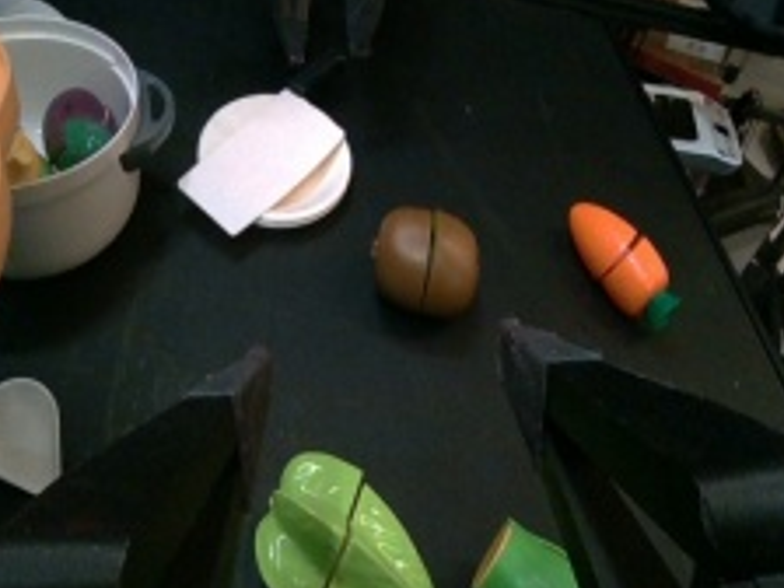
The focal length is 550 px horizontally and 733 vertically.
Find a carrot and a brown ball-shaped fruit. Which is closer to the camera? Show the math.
Carrot: at (614, 253), depth ≈ 36.8 cm
Brown ball-shaped fruit: at (425, 260), depth ≈ 32.3 cm
Comparison: 32.3 < 36.8
Answer: brown ball-shaped fruit
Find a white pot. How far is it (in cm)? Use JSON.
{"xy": [50, 141], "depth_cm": 33.2}
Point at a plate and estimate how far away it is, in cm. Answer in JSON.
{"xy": [232, 124], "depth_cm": 40.6}
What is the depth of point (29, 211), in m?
0.283
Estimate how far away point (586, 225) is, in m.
0.388
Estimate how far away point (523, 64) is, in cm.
54.8
